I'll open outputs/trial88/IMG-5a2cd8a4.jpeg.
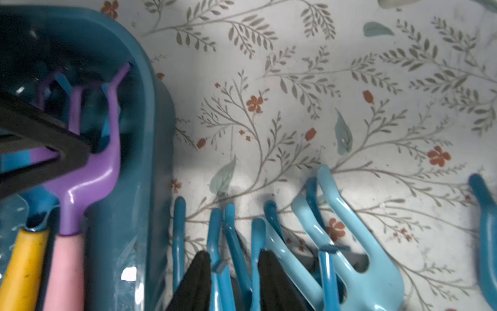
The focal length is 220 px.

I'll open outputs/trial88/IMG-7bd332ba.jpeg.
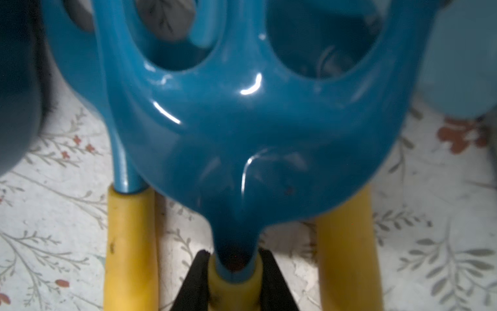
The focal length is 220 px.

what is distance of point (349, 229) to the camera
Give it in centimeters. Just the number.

8.3

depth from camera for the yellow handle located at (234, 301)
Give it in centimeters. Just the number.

7.5

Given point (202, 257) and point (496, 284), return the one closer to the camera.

point (202, 257)

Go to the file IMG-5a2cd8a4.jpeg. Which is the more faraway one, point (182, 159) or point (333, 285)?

point (182, 159)

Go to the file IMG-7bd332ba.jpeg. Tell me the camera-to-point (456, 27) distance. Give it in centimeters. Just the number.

5.9

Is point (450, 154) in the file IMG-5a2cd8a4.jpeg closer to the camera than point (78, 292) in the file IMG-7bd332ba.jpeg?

No.

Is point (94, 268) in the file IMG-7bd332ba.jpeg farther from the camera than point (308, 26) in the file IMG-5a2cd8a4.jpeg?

No.

